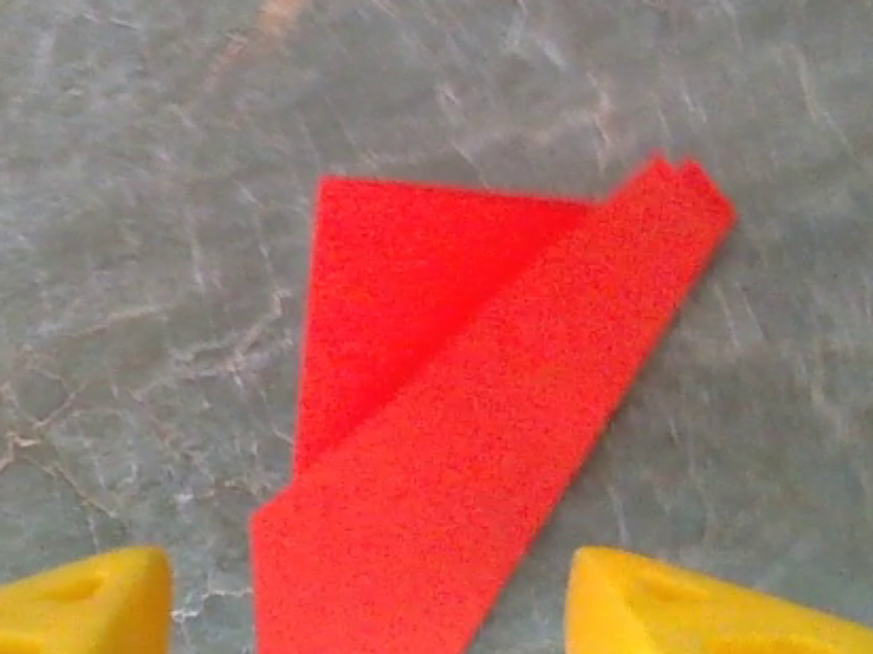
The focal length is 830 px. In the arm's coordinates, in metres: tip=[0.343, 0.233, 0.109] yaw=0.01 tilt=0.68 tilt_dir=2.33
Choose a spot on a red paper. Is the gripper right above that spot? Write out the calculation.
Red paper: at (457, 393)
Going straight down, the gripper lands at: (575, 460)
Error right in the picture ≈ -0.024 m
Error up in the picture ≈ 0.012 m
Picture right, in the arm's axes = (cos(yaw), sin(yaw)) = (cos(0.01), sin(0.01)) = (1.000, 0.010)
Picture up, in the arm's axes = (-sin(yaw), cos(yaw)) = (-0.010, 1.000)
Move = error right · picture right + error up · picture up = -0.024 · (1.000, 0.010) + 0.012 · (-0.010, 1.000) = (-0.024, 0.012) m
New position = tip + move = (0.343, 0.233) + (-0.024, 0.012) = (0.319, 0.245) m
Distance to move = √((-0.024)² + 0.012²) = 0.027 m
Lined up (within 0.02 m)? 0.027 ≥ 0.02, so no
